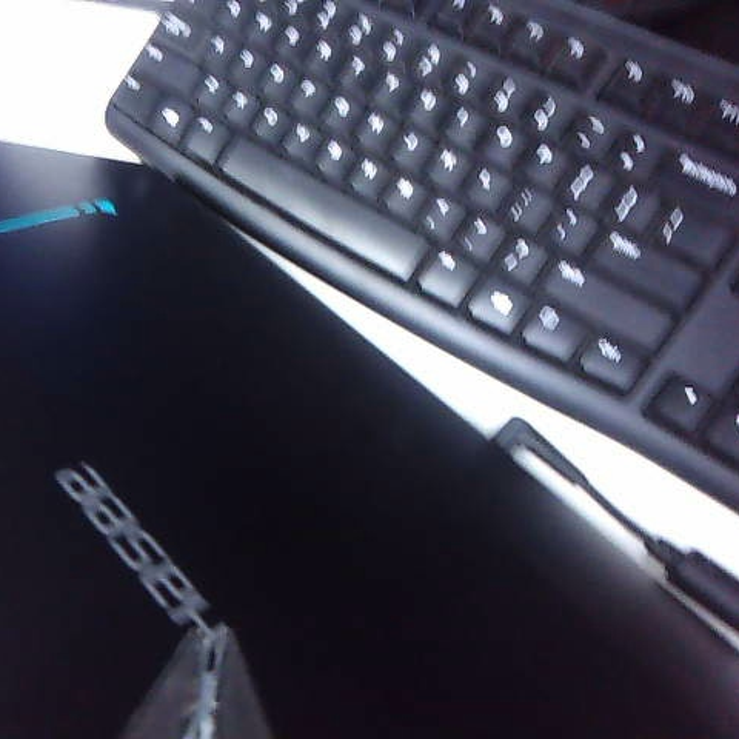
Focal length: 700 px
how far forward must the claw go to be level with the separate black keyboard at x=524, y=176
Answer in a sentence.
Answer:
Along where the gripper points, the separation between its tips and the separate black keyboard at x=524, y=176 is 22.6 cm.
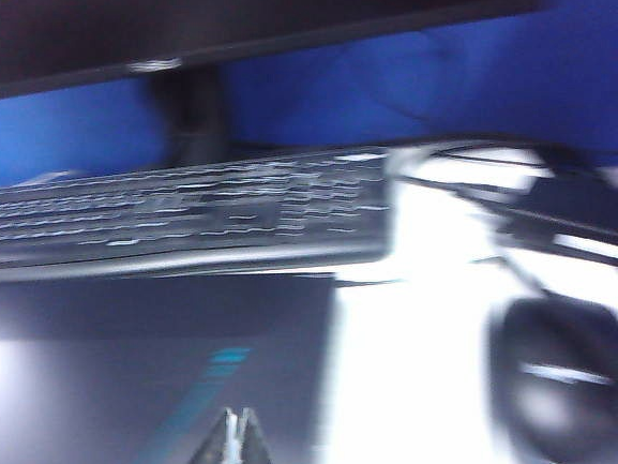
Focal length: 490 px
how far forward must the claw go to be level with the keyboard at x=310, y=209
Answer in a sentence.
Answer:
Along where the gripper points, the separation between its tips and the keyboard at x=310, y=209 is 27.2 cm.
